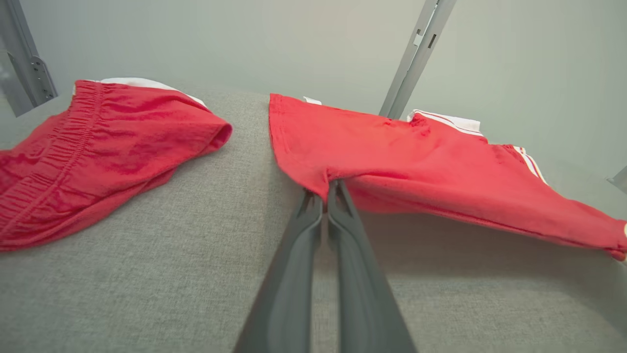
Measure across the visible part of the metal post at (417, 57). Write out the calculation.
Real size: about 7.3 cm
Opposite edges: (404, 51), (427, 62)
Apparent size = sqrt((427 - 404)^2 + (62 - 51)^2) = 25 px
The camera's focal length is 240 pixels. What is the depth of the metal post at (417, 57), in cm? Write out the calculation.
Depth = focal length * real size / apparent size = 240 * 7.3 / 25 = 70.1 cm
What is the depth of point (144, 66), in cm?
62.7
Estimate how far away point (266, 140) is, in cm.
28.1
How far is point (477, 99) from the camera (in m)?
0.74
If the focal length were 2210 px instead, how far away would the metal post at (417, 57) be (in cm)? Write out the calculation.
Depth = focal length * real size / apparent size = 2210 * 7.3 / 25 = 645.3 cm
